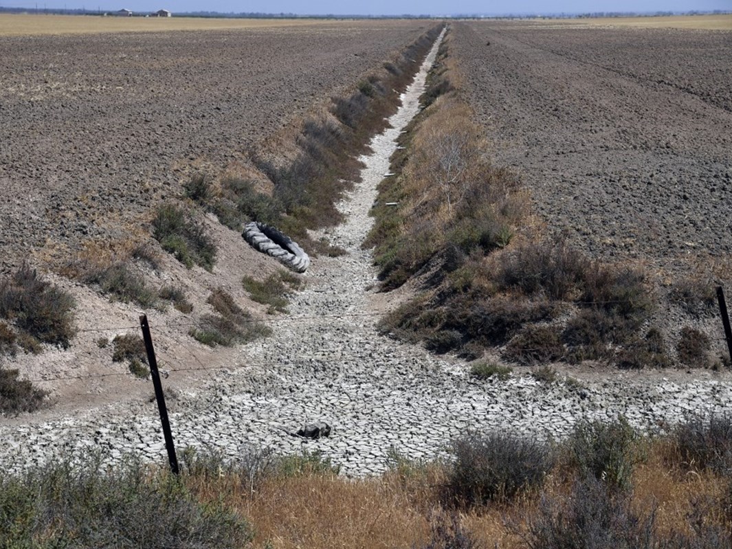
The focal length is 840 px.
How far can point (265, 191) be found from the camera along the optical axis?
74.6 ft

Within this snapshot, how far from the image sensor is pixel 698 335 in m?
12.9

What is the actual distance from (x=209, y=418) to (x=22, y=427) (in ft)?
7.42

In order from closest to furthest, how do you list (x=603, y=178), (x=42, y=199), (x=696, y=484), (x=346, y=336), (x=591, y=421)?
(x=696, y=484)
(x=591, y=421)
(x=346, y=336)
(x=42, y=199)
(x=603, y=178)

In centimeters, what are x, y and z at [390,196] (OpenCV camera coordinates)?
(70, -229, 2457)

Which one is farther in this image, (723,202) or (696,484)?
(723,202)

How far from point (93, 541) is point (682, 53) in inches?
3137

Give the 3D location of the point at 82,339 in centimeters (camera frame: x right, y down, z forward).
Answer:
(-402, 92, 1189)

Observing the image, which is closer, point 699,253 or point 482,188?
point 699,253

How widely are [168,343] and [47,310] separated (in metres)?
1.82

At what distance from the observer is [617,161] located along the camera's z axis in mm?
25172

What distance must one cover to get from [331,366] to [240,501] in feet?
19.0

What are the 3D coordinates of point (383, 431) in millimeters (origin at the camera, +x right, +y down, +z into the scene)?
(227, 2002, 10690)

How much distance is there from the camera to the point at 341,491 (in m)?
7.72

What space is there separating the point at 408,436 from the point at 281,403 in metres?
2.05

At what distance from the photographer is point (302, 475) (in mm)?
8299

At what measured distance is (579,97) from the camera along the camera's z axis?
44461 mm

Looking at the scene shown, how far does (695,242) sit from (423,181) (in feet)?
29.4

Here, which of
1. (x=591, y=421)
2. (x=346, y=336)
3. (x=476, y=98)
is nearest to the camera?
(x=591, y=421)

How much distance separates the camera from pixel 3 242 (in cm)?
1483

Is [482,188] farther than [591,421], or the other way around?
[482,188]

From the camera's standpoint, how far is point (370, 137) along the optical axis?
1409 inches

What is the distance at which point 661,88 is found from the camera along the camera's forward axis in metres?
49.5
